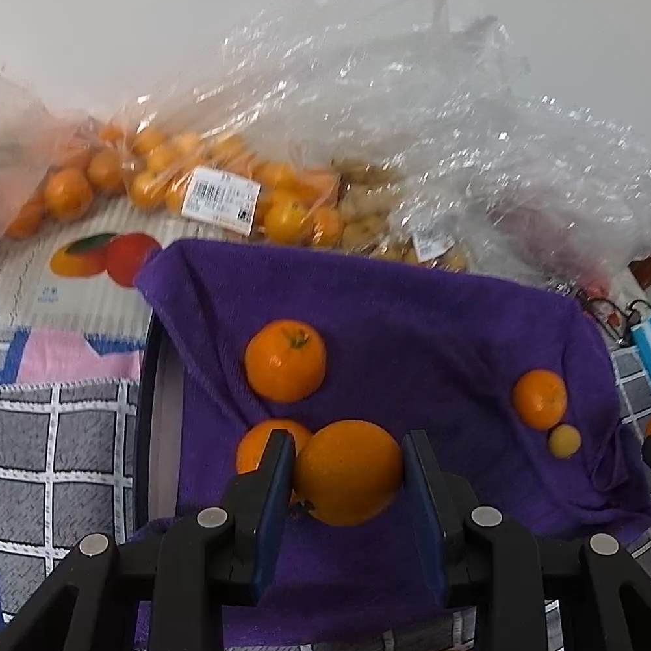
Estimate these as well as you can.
Camera-to-purple towel at (x=431, y=350) range? (Unit: m) Tell me briefly.
That's 0.266m.

How far does the tangerine at (x=348, y=473) sit from the purple towel at (x=431, y=350)? (Unit: m) Tell me briefly.
They're about 0.172m apart.

Not the length, the width: how wide is the tangerine at (x=348, y=473)? (Unit: m) Tell me briefly.
0.032m or so.

